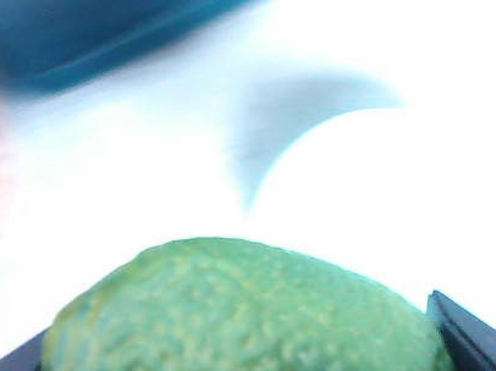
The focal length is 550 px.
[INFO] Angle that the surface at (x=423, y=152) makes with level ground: 2 degrees
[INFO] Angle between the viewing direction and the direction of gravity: 12 degrees
